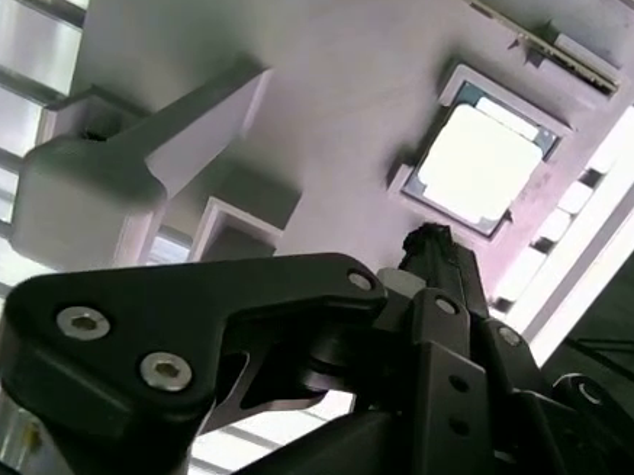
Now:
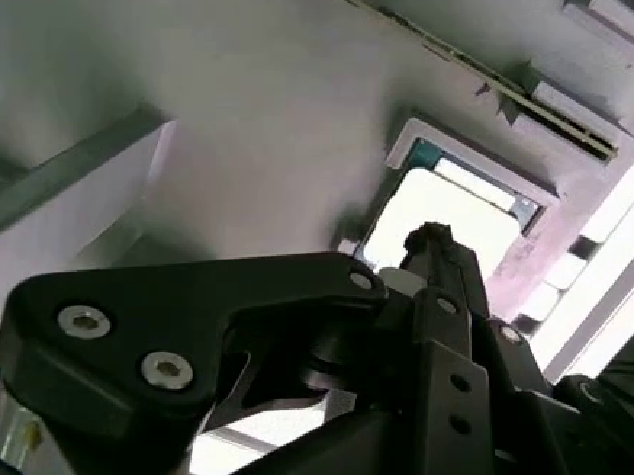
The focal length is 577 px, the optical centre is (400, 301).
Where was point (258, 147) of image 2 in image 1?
[335, 91]
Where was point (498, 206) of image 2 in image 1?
[525, 137]
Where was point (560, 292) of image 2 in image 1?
[572, 217]
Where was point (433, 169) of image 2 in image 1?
[475, 105]
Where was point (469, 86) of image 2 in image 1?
[503, 42]
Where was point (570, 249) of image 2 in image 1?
[580, 178]
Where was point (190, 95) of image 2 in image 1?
[285, 48]
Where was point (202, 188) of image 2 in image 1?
[288, 125]
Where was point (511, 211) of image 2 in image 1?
[535, 140]
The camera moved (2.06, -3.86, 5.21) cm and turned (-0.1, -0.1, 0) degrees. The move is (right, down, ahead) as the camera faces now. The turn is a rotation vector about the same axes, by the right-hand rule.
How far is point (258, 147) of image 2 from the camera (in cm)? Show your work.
Same point in image 1: (335, 91)
Lens distortion: small
With the camera's turn undone = (335, 91) rotated by (0.1, 0.1, 0) degrees = (336, 90)
Shift in x = 336 - 258 = 78 px
Pixels from centre = 336 - 400 = -64 px
Depth = (focal length × move right - pixels from centre × move ahead) / shift = (577 × 2.06 - (-64) × 5.21) / 78 = (1188.62 - (-333.44)) / 78 = 1522.06 / 78 = 19.5 cm
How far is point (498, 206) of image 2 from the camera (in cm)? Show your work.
Same point in image 1: (525, 137)
Lens distortion: small
With the camera's turn undone = (525, 137) rotated by (0.1, 0.1, 0) degrees = (526, 136)
Shift in y = 136 - 206 = -70 px
Pixels from centre = 136 - 301 = -165 px
Depth = (focal length × move down - pixels from centre × move ahead) / shift = (577 × (-3.86) - (-165) × 5.21) / (-70) = (-2227.22 - (-859.65)) / (-70) = -1367.57 / (-70) = 19.5 cm
